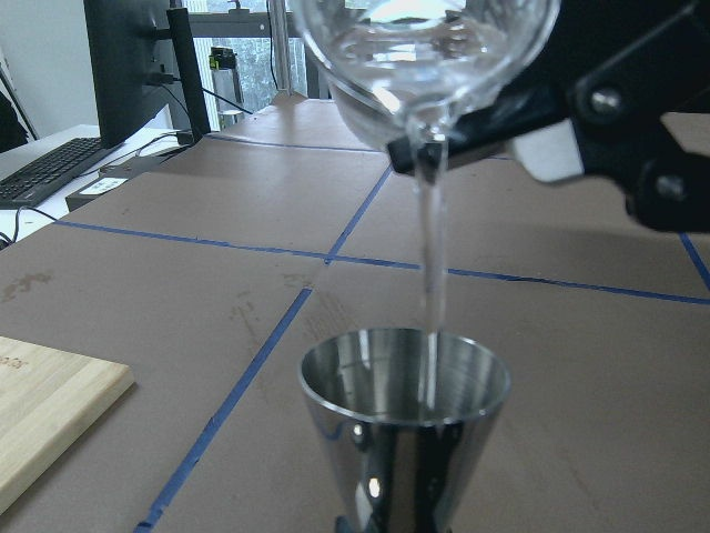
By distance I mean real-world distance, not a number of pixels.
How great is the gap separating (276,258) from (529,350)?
297mm

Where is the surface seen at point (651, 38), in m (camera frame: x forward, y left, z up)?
(0.105, -0.060, 0.047)

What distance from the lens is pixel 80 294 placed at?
54.0cm

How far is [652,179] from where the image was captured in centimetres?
11.2

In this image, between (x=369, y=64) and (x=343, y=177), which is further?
(x=343, y=177)

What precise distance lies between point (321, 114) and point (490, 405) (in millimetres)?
1081

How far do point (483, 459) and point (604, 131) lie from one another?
0.280 m

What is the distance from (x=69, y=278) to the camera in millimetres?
571

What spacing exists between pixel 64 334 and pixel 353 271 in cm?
28.8

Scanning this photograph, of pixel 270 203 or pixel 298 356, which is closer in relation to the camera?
pixel 298 356

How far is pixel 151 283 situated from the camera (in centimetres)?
55.4

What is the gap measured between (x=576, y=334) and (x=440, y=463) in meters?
0.321

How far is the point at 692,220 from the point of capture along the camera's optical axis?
0.361ft

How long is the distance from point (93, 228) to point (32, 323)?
0.217 meters

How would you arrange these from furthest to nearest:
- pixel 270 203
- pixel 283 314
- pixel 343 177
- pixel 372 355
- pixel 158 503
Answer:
pixel 343 177, pixel 270 203, pixel 283 314, pixel 158 503, pixel 372 355

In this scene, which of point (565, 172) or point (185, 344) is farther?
point (185, 344)

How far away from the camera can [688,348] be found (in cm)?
43.7

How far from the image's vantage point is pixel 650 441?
0.353 meters

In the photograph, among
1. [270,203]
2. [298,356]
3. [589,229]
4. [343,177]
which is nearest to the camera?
[298,356]

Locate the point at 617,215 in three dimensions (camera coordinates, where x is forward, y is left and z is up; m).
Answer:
(0.670, -0.340, 0.070)

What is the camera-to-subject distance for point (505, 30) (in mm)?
118

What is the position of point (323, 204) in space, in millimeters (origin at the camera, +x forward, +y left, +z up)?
(728, 46, 91)

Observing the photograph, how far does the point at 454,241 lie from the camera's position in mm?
622
